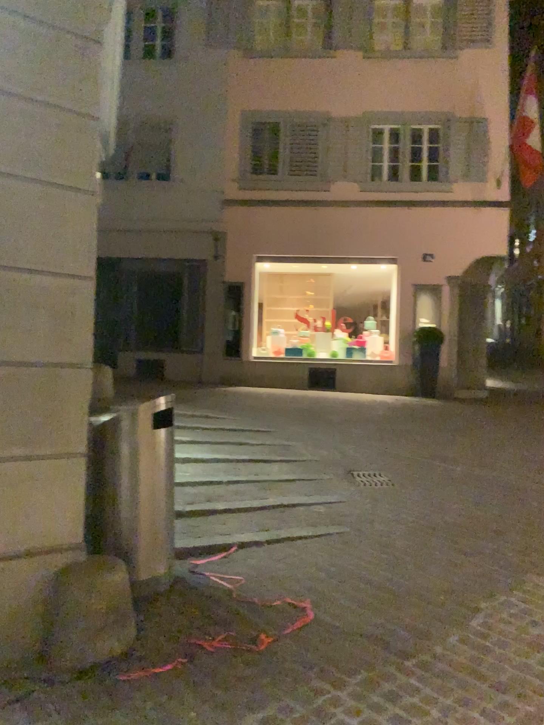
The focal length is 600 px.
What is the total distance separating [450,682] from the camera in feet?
8.89

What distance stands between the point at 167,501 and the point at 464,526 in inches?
91.3

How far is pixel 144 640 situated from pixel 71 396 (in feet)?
4.32

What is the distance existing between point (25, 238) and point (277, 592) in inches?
96.0

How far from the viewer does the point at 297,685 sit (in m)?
2.69

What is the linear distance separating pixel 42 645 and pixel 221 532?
5.45 ft

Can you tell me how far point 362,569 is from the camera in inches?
153

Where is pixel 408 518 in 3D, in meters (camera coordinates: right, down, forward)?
(1.08, 1.29, 4.76)

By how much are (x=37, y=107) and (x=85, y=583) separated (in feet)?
7.99

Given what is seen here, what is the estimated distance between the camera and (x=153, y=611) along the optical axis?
11.1ft

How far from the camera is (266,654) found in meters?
2.94

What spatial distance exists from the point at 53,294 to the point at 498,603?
2.99 meters

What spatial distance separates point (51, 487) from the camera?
3137mm

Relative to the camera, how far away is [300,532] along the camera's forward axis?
4488 millimetres

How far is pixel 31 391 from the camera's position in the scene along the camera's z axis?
3.08 metres

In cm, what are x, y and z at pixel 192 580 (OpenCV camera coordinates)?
(-48, 140, 374)

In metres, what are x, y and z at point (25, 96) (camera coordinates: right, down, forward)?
(-1.24, -1.31, 3.06)

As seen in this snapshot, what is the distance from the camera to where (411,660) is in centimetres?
288
